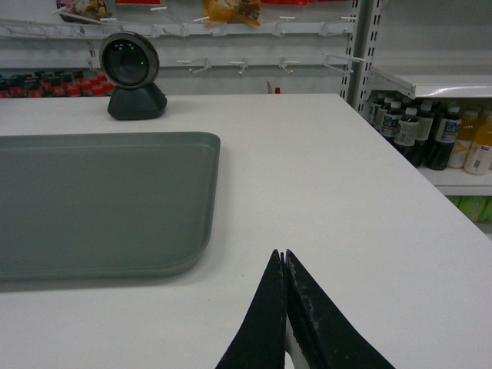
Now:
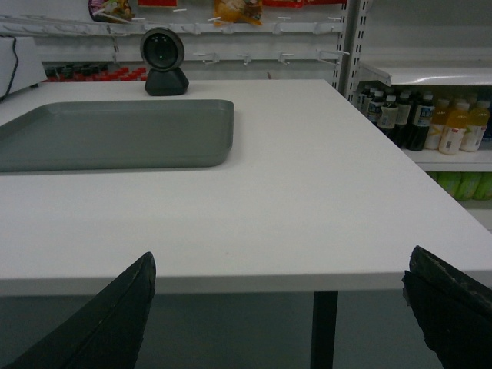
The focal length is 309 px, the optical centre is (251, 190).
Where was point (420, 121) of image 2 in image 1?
[443, 136]
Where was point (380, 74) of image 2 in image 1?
[400, 83]
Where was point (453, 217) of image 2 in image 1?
out of view
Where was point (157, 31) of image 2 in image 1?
[121, 36]
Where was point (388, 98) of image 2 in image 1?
[408, 111]
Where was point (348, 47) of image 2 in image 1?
[359, 50]
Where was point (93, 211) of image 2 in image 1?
out of view
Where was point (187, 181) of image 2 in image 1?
[129, 319]
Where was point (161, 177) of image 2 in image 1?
[84, 304]
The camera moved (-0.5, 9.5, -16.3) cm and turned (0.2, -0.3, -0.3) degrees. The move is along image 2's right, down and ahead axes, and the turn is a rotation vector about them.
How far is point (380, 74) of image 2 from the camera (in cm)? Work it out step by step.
Same point in image 1: (400, 83)
Lens distortion: small
Corrected for the turn = (400, 83) rotated by (-0.2, 0.3, 0.3) degrees = (402, 85)
Shift in x = 402 − 380 = 22 px
Pixels from centre = 402 − 251 = 151 px
Depth = (focal length × move right − pixels from centre × move ahead) ÷ shift = (309 × (-0.5) − 151 × (-16.3)) ÷ 22 = (-154.5 − (-2461.3)) ÷ 22 = 2306.8 ÷ 22 = 104.9 cm
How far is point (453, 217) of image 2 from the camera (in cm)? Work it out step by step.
Same point in image 1: out of view, so can't triangulate
Depth by eye ≈ 29.9 cm
